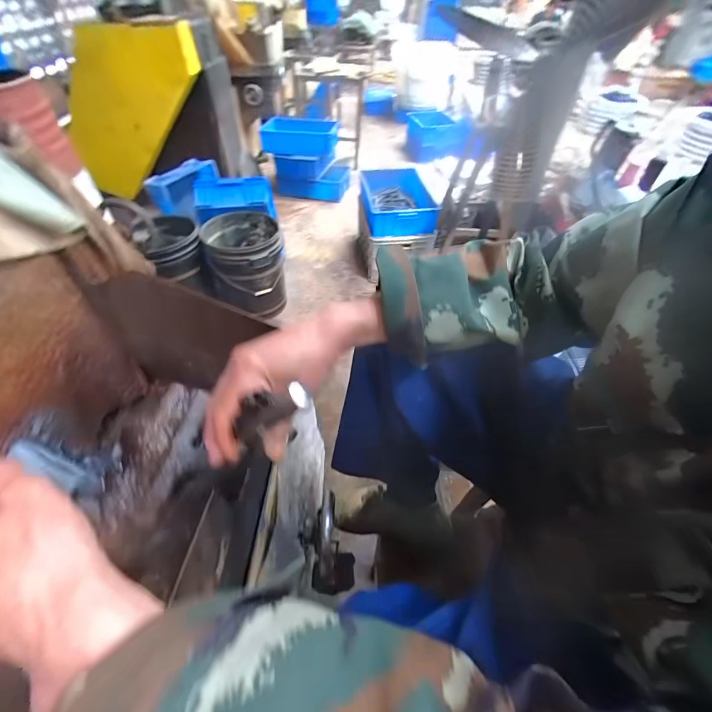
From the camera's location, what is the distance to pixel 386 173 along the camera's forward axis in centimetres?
202.4

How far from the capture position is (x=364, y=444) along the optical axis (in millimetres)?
615

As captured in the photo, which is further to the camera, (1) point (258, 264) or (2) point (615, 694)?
(1) point (258, 264)

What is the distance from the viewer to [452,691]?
16.9cm

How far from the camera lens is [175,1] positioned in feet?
6.36

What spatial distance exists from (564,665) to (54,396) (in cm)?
64.4

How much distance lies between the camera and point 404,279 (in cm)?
32.2

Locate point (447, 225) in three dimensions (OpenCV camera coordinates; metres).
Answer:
(0.584, -0.835, 2.233)

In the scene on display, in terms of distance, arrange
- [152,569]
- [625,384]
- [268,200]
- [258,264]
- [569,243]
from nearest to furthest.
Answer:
[625,384] < [569,243] < [152,569] < [258,264] < [268,200]

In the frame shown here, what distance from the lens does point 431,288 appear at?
31.5 cm

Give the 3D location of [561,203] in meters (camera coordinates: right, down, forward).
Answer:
(0.911, -0.678, 1.549)

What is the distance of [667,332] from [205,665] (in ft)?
1.01

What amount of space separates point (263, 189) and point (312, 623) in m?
1.94

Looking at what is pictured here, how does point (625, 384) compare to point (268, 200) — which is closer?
point (625, 384)

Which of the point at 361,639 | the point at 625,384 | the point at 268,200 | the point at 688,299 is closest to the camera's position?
the point at 361,639

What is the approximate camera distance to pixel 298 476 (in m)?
0.55

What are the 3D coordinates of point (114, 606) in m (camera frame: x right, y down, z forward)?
(-0.113, 0.117, 0.163)

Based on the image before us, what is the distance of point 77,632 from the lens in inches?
5.97

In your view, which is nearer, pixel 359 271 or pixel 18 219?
pixel 18 219

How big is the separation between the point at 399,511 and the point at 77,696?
22.22 inches

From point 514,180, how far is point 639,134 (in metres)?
0.60

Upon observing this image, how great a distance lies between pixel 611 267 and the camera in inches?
10.65

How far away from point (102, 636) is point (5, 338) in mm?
404
